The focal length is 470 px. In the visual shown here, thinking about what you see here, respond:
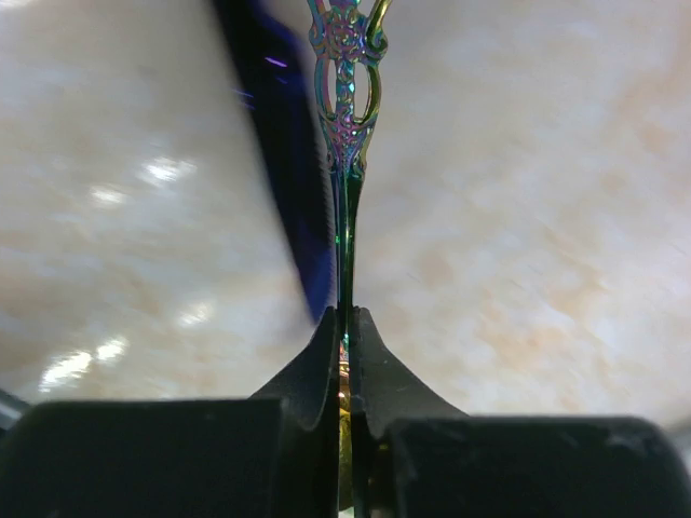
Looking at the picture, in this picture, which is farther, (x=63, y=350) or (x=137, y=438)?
(x=63, y=350)

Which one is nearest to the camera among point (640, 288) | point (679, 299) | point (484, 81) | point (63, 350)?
point (484, 81)

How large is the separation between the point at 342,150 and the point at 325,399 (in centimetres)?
6.4

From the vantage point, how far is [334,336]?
0.382 ft

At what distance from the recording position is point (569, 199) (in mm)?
189

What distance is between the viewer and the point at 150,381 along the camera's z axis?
7.59 inches

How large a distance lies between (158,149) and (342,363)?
0.253 feet

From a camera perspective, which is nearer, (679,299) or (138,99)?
(138,99)

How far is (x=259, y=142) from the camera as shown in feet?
0.433

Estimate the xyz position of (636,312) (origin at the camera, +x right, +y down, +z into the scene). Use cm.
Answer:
(17.6, 3.2, 27.9)

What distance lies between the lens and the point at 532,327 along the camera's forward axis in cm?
25.3

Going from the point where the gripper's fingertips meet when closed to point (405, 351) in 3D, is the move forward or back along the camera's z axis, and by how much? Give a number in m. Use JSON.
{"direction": "forward", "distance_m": 0.083}

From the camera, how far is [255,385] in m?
0.216

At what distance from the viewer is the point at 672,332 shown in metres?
0.317

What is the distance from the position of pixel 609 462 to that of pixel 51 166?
13.6 cm

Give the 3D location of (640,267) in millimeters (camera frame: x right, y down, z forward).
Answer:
(155, 4, 242)

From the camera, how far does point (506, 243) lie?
19.6cm

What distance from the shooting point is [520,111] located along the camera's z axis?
151mm

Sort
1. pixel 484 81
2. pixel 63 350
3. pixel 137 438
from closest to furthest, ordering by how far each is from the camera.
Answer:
1. pixel 137 438
2. pixel 484 81
3. pixel 63 350

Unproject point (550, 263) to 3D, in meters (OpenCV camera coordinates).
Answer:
(0.095, 0.002, 0.216)

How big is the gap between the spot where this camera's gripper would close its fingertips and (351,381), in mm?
61

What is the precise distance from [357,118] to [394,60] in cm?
2.3

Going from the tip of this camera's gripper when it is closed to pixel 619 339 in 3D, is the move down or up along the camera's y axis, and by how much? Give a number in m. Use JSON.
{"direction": "down", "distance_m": 0.033}

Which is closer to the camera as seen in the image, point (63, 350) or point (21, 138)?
point (21, 138)

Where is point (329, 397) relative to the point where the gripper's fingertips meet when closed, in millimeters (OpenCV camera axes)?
(-3, 4, -70)

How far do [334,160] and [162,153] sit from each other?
0.158ft

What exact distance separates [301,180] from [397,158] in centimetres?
3.2
